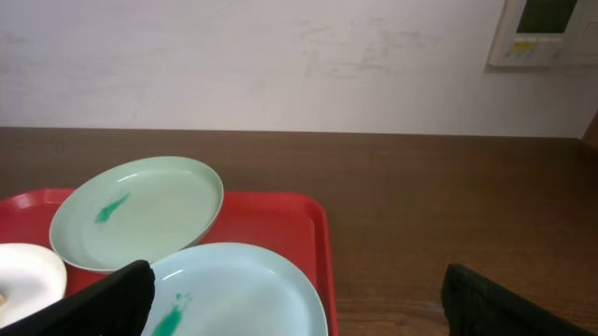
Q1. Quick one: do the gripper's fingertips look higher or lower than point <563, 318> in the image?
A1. higher

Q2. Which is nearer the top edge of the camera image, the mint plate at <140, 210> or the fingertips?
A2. the mint plate at <140, 210>

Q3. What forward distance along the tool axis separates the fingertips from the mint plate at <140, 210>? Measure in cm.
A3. roughly 24.9 centimeters

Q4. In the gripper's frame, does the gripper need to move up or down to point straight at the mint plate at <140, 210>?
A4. down

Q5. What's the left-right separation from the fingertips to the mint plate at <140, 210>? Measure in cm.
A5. left 19.8 centimeters

